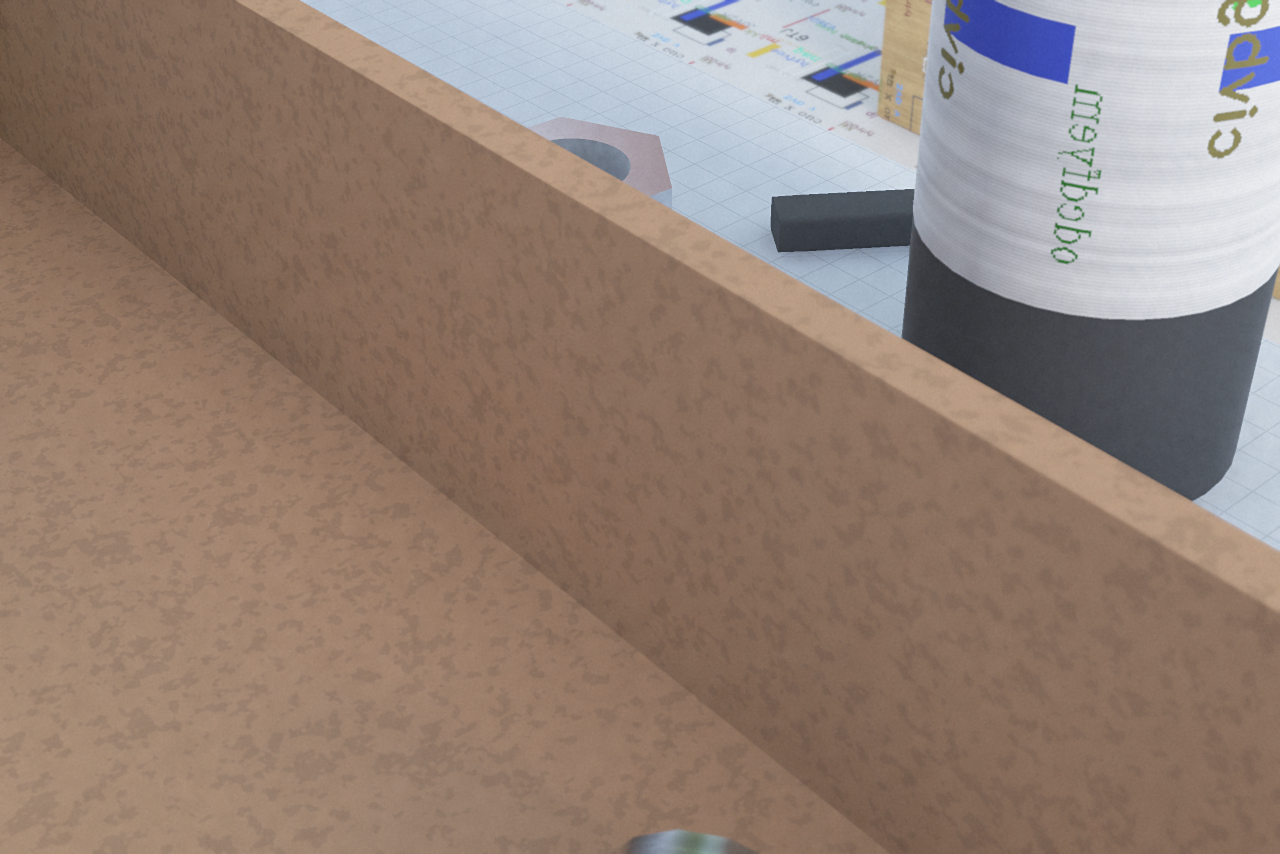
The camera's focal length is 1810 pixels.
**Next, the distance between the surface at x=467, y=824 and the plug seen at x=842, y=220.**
About 0.168 m apart.

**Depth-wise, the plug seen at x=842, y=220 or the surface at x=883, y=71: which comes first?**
The plug seen at x=842, y=220 sits closer.

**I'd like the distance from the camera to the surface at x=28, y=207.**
Its depth is about 0.383 m.

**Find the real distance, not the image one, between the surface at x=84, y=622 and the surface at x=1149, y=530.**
approx 0.168 m

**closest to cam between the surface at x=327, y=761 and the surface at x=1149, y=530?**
It's the surface at x=1149, y=530.

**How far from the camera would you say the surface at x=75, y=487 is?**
I'd say 0.305 m.

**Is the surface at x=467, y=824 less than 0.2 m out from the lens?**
no

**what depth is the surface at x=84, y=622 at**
0.278 m or so.

